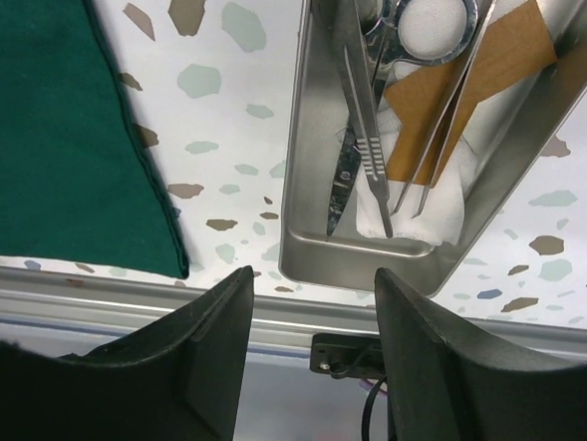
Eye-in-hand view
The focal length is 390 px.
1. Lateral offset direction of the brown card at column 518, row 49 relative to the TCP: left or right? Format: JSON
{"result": "right"}
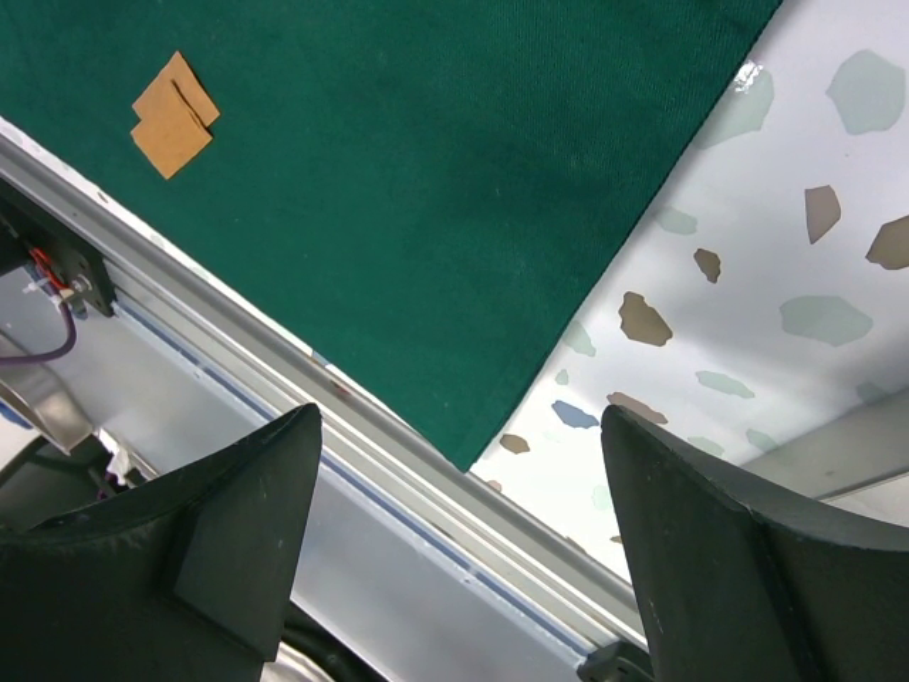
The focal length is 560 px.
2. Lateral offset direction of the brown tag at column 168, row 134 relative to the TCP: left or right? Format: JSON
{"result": "left"}
